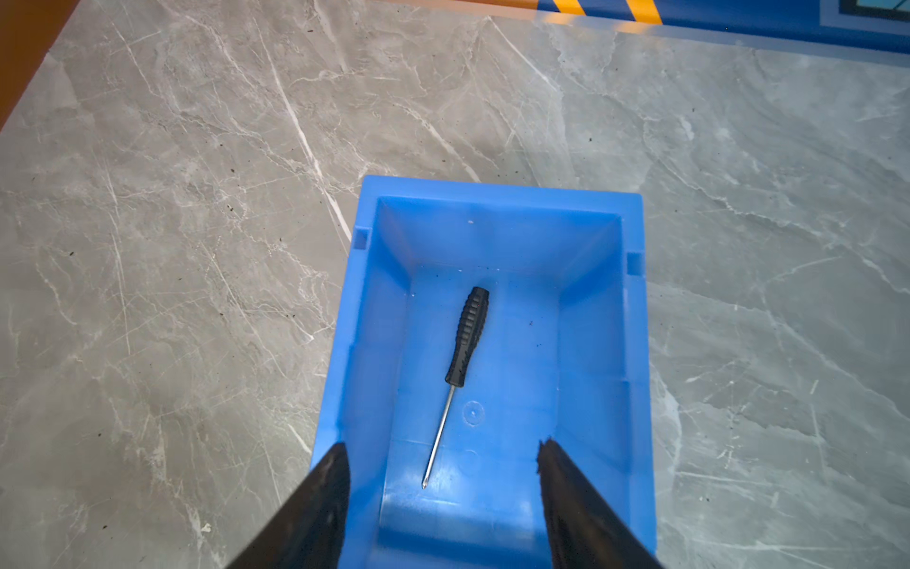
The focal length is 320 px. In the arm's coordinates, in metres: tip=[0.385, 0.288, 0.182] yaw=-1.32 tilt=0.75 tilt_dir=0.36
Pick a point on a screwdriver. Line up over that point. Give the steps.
Screwdriver: at (472, 321)
Where the gripper would land: (462, 404)
Offset right in the image ≈ 0.009 m
Offset up in the image ≈ 0.059 m
Image right, in the arm's axes = (cos(yaw), sin(yaw)) = (cos(-1.32), sin(-1.32)) = (0.248, -0.969)
Image up, in the arm's axes = (-sin(yaw), cos(yaw)) = (0.969, 0.248)
Move = offset right × image right + offset up × image up = 0.009 × (0.248, -0.969) + 0.059 × (0.969, 0.248) = (0.059, 0.006) m
Goal = tip + move = (0.385, 0.288) + (0.059, 0.006) = (0.444, 0.294) m
Distance to move = √(0.059² + 0.006²) = 0.059 m
Lined up before the move (within 0.02 m)? 0.059 ≥ 0.02, so no
